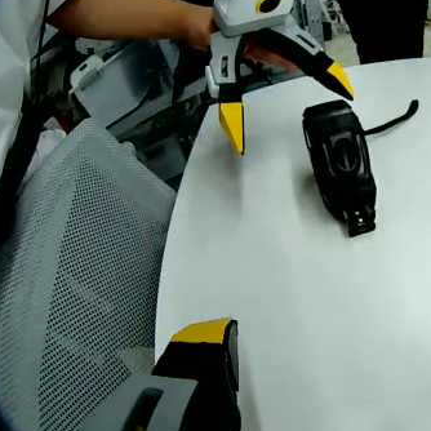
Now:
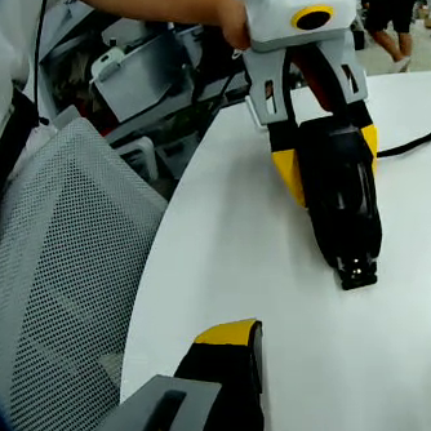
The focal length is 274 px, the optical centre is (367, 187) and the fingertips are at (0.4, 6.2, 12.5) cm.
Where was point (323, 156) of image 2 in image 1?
[327, 132]
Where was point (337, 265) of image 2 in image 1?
[343, 217]
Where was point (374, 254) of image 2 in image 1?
[372, 206]
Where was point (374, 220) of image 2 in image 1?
[370, 179]
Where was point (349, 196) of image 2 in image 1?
[351, 160]
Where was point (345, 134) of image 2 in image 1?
[344, 114]
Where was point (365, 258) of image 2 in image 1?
[364, 209]
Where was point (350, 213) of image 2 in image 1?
[352, 174]
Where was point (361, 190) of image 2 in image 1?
[360, 156]
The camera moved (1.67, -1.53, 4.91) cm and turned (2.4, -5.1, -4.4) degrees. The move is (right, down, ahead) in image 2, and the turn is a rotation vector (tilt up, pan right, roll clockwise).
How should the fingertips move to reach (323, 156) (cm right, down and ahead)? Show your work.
Match in image 1: (327, 132)
Lens distortion: small
Without the rotation = (327, 132) rotated by (-2.4, 5.1, 4.4) degrees = (356, 142)
Parallax in x = 356 - 323 = 33 px
Pixels from centre = 356 - 367 = -11 px
Depth = (focal length · move right - pixels from centre · move ahead) / parallax = (274 · 1.67 - (-11) · 4.91) / 33 = (457.58 - (-54.01)) / 33 = 511.59 / 33 = 15.5 cm
Right of the camera = (x - centre x) · depth / focal length = (323 - 367) · 15.5 / 274 = -2.5 cm
Down from the camera = (y - centre y) · depth / focal length = (156 - 187) · 15.5 / 274 = -1.8 cm
Offset = (right, down, depth) - fingertips = (-2.5, -1.8, 15.5) - (0.4, 6.2, 12.5) = (-2.9, -8.0, 3.0) cm
Would the fingertips close on that exact spot? no
